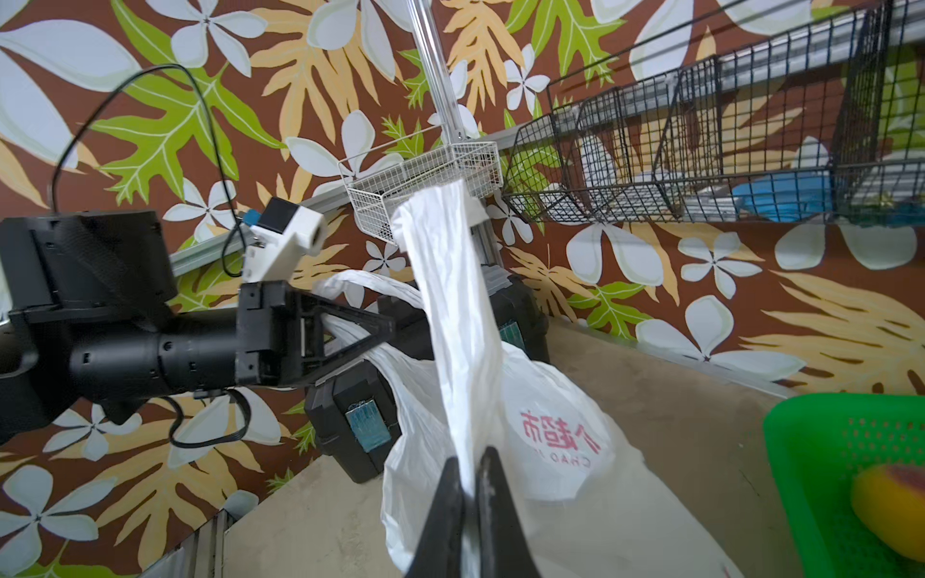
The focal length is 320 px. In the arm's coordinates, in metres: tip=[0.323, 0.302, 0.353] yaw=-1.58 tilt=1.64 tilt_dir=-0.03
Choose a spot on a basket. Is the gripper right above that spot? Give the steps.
Basket: at (830, 434)
Going straight down, the gripper lands at: (462, 473)
Gap right in the image ≈ 0.287 m
Gap up in the image ≈ 0.173 m
Image right, in the arm's axes = (cos(yaw), sin(yaw)) = (cos(-1.58), sin(-1.58)) = (-0.009, -1.000)
Image up, in the arm's axes = (-sin(yaw), cos(yaw)) = (1.000, -0.009)
Move = gap right * image right + gap up * image up = 0.287 * (-0.009, -1.000) + 0.173 * (1.000, -0.009) = (0.170, -0.289) m
New position = tip + move = (0.323, 0.302) + (0.170, -0.289) = (0.493, 0.013) m
Distance to move = sqrt(0.170^2 + (-0.289)^2) = 0.335 m
Lined up (within 0.02 m)? 0.335 >= 0.02, so no
